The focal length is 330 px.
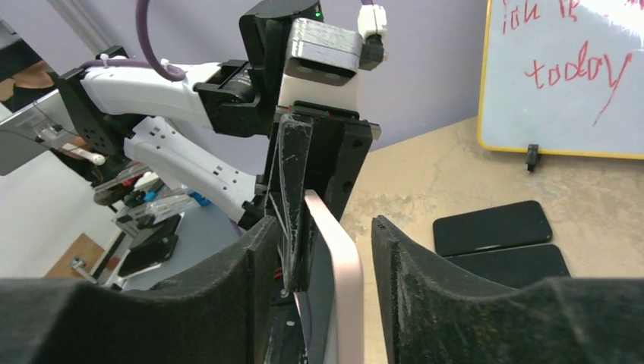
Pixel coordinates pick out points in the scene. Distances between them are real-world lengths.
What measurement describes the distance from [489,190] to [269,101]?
37.4cm

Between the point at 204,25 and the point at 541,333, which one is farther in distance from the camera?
the point at 204,25

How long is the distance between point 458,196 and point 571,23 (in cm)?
28.2

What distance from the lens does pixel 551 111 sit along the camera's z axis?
0.473 meters

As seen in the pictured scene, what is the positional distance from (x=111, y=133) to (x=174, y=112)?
0.425ft

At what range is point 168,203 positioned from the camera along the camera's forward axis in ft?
3.094

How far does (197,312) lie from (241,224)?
46.2 centimetres

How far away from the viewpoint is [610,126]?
16.87 inches

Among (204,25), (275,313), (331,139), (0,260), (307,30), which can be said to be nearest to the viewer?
(307,30)

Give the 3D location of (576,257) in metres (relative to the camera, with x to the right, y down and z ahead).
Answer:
(0.293, 0.083, 0.384)

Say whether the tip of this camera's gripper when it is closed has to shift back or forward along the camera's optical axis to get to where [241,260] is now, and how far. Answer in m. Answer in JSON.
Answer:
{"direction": "back", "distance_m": 0.058}

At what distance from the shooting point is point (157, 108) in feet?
1.275

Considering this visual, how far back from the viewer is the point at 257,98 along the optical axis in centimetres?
31.4

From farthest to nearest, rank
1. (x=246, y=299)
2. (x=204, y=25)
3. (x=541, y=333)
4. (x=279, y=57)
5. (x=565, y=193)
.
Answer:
1. (x=204, y=25)
2. (x=565, y=193)
3. (x=279, y=57)
4. (x=246, y=299)
5. (x=541, y=333)

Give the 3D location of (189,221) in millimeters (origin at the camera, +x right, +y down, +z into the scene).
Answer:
(-359, 87, 852)

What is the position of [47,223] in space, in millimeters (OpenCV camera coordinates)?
(-2045, 261, 2373)

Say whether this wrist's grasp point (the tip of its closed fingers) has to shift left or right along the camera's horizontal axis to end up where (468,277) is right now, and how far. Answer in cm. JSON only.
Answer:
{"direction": "right", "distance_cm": 3.5}

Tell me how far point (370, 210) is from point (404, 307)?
0.516 m

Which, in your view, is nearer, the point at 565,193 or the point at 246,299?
the point at 246,299

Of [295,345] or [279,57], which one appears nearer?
[279,57]

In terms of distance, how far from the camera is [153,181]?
1264 mm

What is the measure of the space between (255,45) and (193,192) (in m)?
0.639

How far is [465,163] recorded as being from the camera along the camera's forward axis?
1.892ft

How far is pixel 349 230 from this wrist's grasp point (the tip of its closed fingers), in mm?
440

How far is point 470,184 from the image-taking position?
1.762ft

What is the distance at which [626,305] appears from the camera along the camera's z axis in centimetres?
3.3

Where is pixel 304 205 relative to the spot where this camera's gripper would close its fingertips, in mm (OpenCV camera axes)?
(-15, -3, 85)
